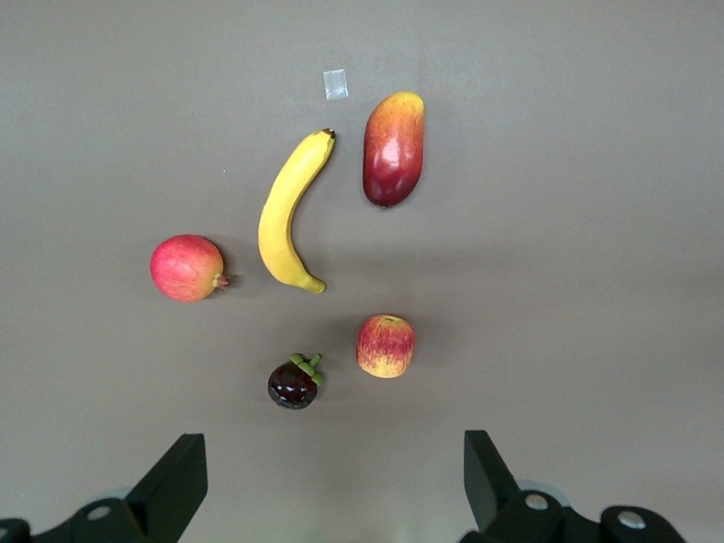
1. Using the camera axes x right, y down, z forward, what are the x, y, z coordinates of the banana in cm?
(-6.2, -12.7, 47.4)
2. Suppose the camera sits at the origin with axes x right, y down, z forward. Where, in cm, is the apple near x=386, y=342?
(2.3, 7.4, 49.7)
